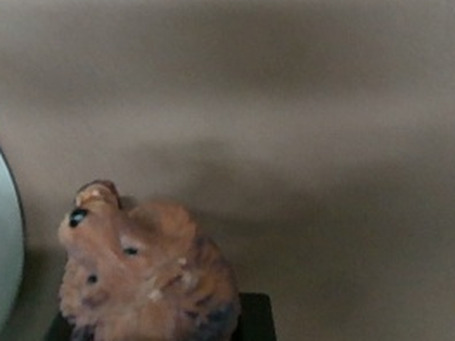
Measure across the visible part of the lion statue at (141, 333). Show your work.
Actual size ~ 3.1 cm
Endpoints: (71, 333), (234, 333)
Apparent size = 234 - 71 = 163 px
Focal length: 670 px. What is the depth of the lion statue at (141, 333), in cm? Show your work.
Distance = focal length * actual size / apparent size = 670 * 3.1 / 163 = 12.7 cm
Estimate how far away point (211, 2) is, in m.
0.179
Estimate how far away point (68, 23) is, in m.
0.183
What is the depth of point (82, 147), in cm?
19.1
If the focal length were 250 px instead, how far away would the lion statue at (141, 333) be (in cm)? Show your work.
Distance = focal length * actual size / apparent size = 250 * 3.1 / 163 = 4.8 cm
